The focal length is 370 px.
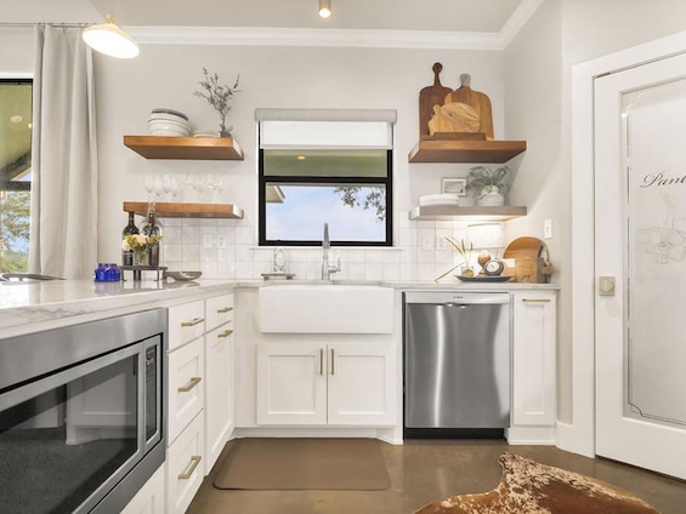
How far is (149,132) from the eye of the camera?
107 inches

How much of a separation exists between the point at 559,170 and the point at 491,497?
6.24 ft

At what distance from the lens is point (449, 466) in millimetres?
1944

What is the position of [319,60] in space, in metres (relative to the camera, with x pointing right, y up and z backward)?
(-0.18, 1.52, -2.87)

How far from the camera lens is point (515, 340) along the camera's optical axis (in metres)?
2.20

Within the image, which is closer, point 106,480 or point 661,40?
point 106,480

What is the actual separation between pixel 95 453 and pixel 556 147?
260 cm

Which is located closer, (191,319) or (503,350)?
(191,319)

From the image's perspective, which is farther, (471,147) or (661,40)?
(471,147)

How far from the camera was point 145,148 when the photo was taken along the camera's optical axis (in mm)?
2570

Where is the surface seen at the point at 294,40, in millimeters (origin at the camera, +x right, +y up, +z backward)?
(-374, 1649, -2832)

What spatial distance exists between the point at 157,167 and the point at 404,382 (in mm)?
2343

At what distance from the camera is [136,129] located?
9.10ft

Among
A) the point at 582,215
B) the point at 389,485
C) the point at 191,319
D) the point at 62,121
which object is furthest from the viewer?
the point at 62,121

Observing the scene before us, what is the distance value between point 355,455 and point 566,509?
47.4 inches

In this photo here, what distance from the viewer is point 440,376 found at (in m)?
2.18

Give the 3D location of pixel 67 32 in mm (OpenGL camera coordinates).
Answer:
(-2023, 1651, -2653)

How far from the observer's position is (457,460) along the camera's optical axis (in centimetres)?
201

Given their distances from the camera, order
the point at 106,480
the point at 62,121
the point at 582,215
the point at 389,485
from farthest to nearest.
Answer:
the point at 62,121, the point at 582,215, the point at 389,485, the point at 106,480

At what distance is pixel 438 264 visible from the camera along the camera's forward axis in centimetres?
290

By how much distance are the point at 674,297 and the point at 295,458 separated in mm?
2079

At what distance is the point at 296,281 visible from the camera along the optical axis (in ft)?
8.09

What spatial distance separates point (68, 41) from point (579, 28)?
3.40 metres
